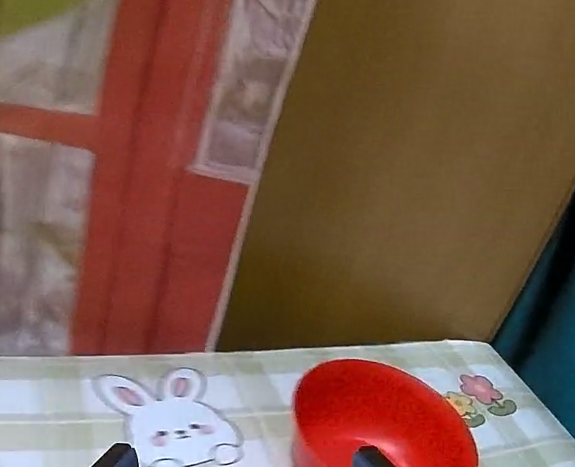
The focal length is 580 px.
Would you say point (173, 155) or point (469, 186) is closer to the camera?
point (173, 155)

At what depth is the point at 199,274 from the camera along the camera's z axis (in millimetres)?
359

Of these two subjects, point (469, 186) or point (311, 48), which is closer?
point (311, 48)

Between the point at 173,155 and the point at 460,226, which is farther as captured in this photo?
the point at 460,226

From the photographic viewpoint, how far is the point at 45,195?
29.2 cm

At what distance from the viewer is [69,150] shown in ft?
0.930

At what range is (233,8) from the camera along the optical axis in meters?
0.272

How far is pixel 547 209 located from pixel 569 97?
10.2cm

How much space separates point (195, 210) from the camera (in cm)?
33.2

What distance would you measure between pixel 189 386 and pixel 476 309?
0.270 m

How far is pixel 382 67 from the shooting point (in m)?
0.323

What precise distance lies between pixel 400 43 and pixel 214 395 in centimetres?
23.7

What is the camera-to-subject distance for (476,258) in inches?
17.65

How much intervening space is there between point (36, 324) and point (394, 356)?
262 millimetres

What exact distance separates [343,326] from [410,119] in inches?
6.57

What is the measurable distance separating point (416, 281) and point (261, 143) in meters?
0.180

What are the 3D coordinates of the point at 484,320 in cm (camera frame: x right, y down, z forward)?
(17.9, 7.5, 49.8)

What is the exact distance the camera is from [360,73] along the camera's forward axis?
1.055 feet

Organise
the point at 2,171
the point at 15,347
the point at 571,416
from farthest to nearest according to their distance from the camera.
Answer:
the point at 571,416 → the point at 15,347 → the point at 2,171

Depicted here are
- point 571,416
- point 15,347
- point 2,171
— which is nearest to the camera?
point 2,171

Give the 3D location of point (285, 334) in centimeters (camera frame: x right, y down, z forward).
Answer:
(-0.1, 7.3, 41.6)

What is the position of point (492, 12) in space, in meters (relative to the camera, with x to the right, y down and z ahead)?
(0.128, -0.140, 0.325)

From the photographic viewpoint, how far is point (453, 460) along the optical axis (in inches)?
11.71
